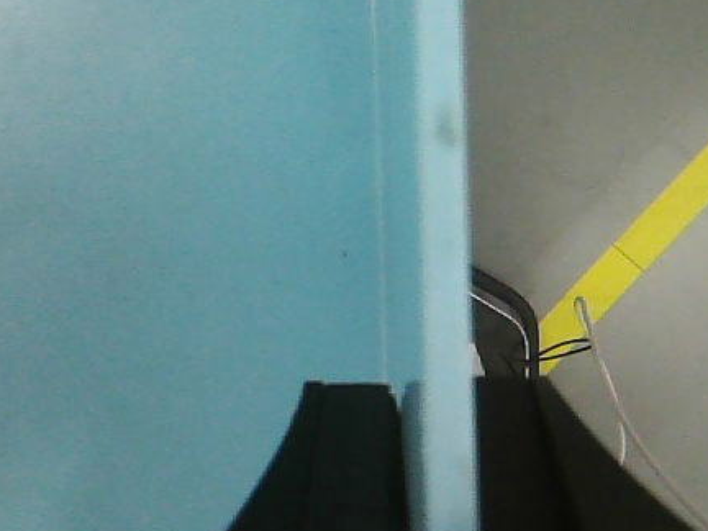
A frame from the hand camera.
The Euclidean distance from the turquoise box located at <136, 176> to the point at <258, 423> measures 3 inches.
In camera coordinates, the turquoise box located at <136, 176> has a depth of 8 inches.
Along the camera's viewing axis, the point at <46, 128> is 7 inches out.
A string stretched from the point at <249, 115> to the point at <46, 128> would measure 2 inches.
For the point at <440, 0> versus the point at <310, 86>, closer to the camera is the point at <440, 0>.
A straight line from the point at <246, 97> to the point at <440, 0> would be 4 inches long.
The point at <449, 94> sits 4 inches from the camera.
